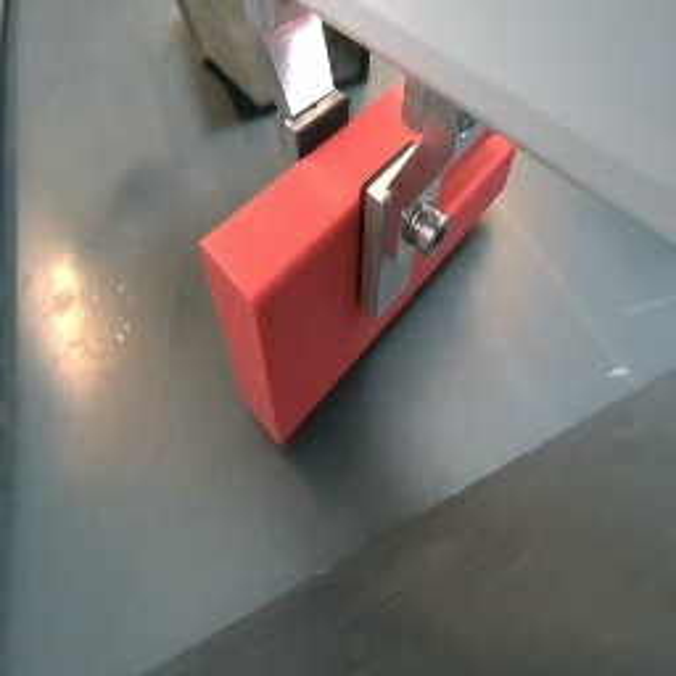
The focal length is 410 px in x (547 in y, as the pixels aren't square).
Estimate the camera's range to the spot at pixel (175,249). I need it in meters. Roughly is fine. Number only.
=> 0.21
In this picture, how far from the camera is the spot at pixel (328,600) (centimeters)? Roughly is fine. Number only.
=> 12
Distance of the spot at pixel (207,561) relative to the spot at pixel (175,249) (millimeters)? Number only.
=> 119
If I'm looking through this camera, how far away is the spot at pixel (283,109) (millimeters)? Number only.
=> 134
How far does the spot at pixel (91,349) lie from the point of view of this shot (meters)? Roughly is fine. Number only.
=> 0.18
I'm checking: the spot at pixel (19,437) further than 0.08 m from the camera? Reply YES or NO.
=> YES
